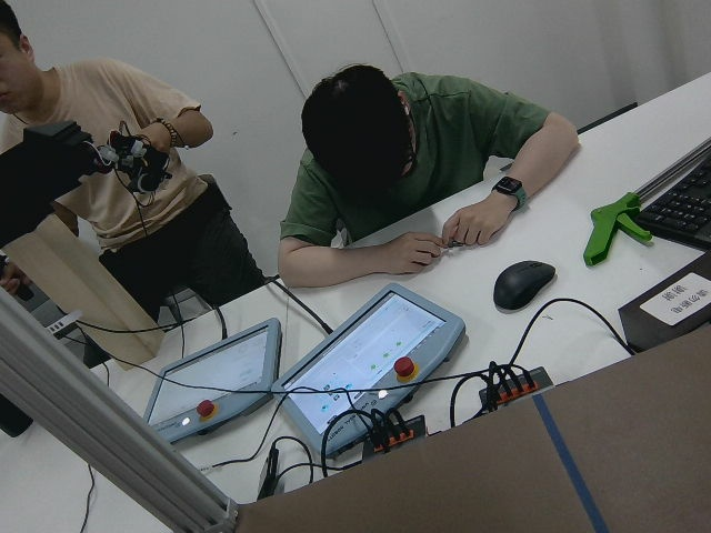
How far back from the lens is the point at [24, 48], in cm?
123.0 cm
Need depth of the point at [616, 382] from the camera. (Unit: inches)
20.3 in
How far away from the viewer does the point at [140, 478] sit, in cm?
52.6 cm
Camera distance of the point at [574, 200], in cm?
95.3 cm
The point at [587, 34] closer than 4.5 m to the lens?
yes
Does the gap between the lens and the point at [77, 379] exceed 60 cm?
no
